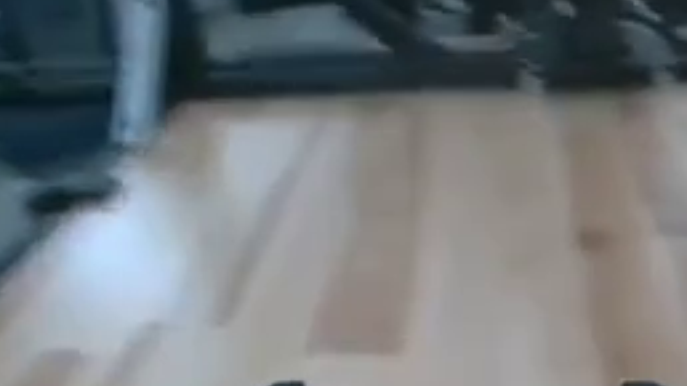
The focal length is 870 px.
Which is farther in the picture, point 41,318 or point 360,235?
point 360,235

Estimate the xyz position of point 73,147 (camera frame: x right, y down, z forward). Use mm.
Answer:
(-218, -35, 718)

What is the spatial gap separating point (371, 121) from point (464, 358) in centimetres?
35.0

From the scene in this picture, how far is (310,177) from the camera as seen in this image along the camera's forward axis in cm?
60.6

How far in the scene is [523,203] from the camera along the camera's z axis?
1.738ft

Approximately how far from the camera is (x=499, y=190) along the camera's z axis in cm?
55.5

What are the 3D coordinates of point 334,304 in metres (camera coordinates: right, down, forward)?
(-0.004, 0.057, 0.440)

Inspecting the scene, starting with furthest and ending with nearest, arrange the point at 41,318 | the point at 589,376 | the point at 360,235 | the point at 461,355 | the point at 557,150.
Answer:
the point at 557,150 → the point at 360,235 → the point at 41,318 → the point at 461,355 → the point at 589,376

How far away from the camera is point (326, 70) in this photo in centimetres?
78.9

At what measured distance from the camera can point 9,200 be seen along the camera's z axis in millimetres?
603

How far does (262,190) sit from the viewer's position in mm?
593

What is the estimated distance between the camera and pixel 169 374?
394mm

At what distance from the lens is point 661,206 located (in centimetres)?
51.0

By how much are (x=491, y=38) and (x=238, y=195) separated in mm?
315

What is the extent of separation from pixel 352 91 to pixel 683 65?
28.3 centimetres

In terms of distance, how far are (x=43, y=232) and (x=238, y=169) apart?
0.473 feet

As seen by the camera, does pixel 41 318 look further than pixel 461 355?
Yes

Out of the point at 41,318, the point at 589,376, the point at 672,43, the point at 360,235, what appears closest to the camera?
the point at 589,376

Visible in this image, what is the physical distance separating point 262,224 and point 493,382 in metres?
0.22

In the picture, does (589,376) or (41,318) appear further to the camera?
(41,318)

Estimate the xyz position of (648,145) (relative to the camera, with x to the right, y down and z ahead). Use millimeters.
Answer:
(215, -33, 606)

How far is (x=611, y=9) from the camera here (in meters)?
0.72

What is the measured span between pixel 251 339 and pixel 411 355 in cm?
8.0
